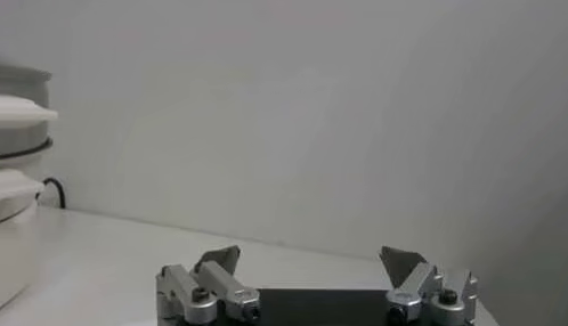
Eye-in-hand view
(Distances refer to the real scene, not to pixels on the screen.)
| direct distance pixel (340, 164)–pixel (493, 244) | 262 millimeters |
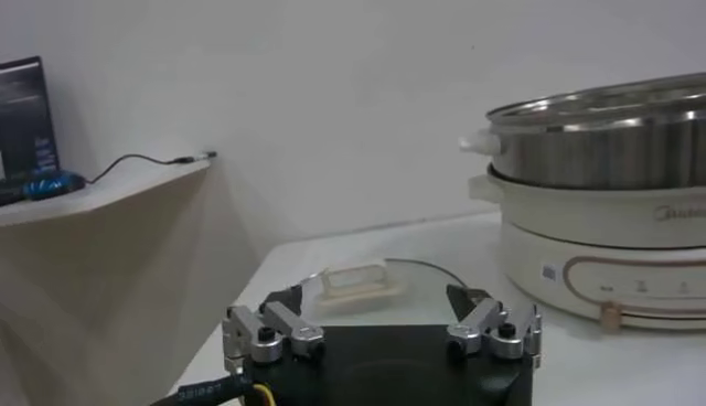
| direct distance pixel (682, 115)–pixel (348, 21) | 549 millimeters |
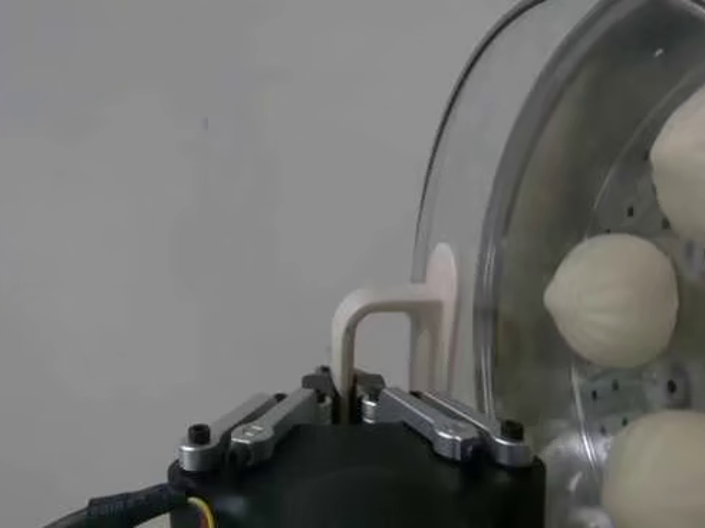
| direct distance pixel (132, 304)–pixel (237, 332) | 118 millimeters |
